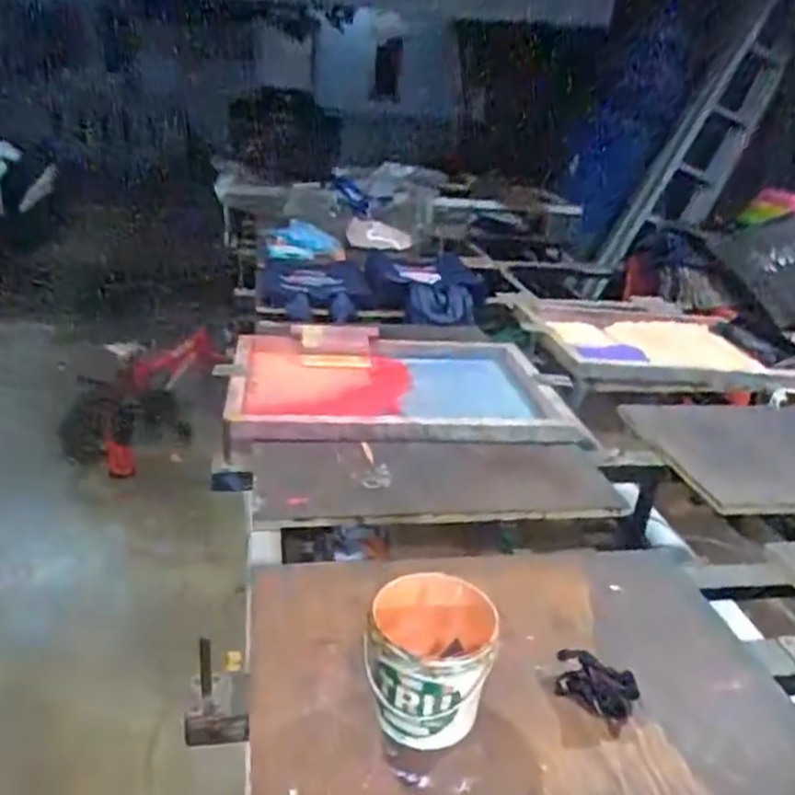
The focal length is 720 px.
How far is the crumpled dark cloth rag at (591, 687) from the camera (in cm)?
77.2
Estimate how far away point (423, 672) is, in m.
0.668
